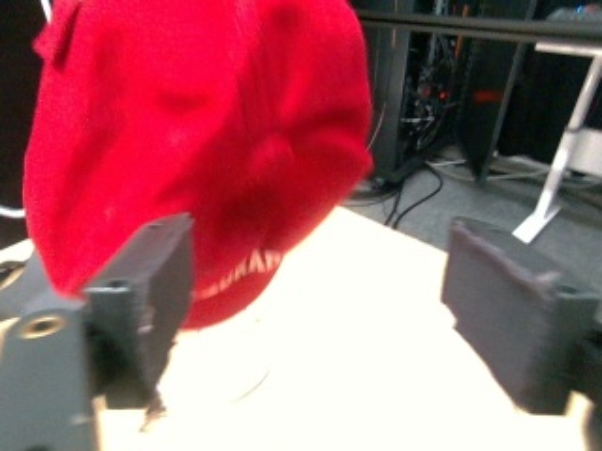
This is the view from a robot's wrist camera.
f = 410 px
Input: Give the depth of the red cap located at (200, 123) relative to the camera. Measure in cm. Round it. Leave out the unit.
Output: 13
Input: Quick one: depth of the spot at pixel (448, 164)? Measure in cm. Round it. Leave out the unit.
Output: 209
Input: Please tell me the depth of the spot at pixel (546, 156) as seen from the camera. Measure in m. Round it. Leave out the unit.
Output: 2.00
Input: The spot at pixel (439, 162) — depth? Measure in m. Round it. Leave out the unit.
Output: 2.11
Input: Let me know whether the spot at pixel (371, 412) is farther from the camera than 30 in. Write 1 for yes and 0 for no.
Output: 0
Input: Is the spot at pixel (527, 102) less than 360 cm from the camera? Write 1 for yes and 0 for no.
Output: 1
